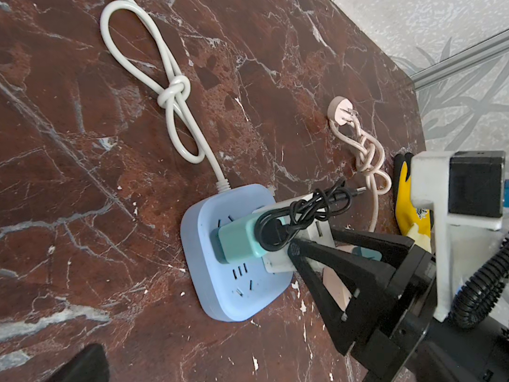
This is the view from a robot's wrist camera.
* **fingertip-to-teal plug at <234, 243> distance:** 14.6 cm
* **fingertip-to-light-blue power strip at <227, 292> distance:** 16.1 cm
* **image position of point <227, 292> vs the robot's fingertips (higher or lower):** higher
